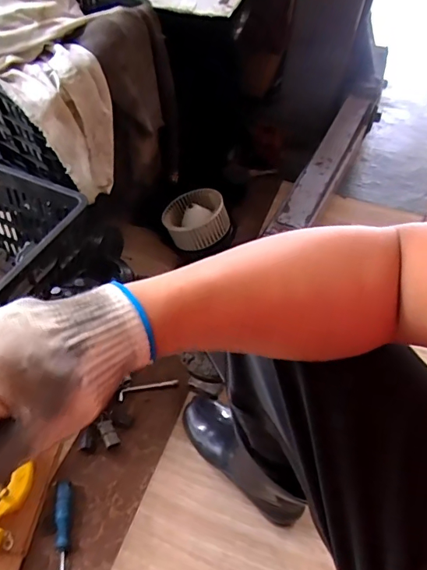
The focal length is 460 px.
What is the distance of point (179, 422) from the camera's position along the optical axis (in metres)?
0.85

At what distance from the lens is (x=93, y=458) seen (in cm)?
78.8

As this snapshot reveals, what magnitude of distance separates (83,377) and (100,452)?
61.2cm

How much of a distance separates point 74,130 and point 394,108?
160.1cm

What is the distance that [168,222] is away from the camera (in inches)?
40.74

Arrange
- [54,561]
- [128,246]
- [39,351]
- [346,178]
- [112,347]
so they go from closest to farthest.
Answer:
[39,351], [112,347], [54,561], [128,246], [346,178]

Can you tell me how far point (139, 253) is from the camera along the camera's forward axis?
1.11 m

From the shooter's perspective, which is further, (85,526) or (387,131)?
(387,131)

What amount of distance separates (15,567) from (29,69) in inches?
31.39

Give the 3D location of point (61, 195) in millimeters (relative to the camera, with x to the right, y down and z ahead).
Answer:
(-278, -165, 821)

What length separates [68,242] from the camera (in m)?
0.82

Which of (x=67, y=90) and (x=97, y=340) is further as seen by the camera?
(x=67, y=90)

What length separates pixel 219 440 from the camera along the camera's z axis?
786 mm

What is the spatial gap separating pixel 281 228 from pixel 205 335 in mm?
810

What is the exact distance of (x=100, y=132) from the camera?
0.82m

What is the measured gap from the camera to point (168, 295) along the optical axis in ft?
0.92

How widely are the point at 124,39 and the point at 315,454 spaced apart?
74.8 cm

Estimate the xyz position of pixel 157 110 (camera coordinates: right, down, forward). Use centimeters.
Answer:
(-12.0, -36.8, 94.8)

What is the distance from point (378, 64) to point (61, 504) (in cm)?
175.9

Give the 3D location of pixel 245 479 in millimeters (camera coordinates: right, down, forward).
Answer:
(49, 305, 739)

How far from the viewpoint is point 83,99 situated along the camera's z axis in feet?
2.53

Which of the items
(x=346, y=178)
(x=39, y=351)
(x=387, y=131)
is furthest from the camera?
(x=387, y=131)

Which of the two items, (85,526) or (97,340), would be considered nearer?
(97,340)
